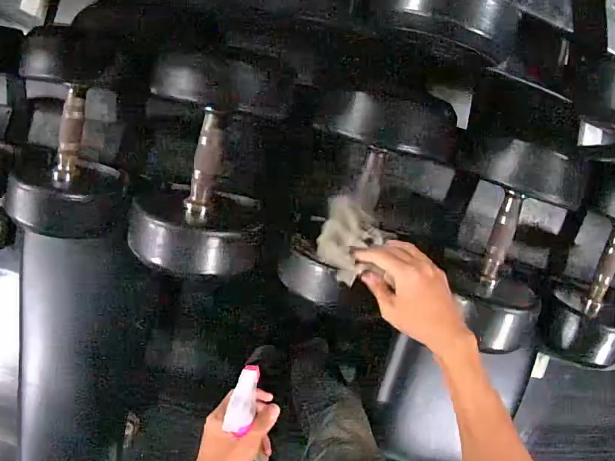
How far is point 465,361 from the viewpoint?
42.9 centimetres

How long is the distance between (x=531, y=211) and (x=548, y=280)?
0.130 meters

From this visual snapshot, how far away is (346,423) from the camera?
2.561 feet

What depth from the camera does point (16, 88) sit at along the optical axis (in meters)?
0.609

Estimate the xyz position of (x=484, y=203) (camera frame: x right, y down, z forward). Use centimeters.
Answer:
(26.8, -4.1, 65.6)

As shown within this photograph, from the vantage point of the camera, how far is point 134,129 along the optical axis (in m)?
0.632

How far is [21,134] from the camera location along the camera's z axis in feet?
2.082

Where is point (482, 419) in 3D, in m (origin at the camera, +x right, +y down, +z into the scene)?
(0.177, 0.186, 0.405)

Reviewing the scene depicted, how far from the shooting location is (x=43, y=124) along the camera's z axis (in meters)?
0.640

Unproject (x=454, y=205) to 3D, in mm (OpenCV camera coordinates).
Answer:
(217, -36, 652)

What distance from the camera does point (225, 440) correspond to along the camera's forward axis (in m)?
0.435

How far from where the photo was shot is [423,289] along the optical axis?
472 mm

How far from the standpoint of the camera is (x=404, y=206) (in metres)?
0.622
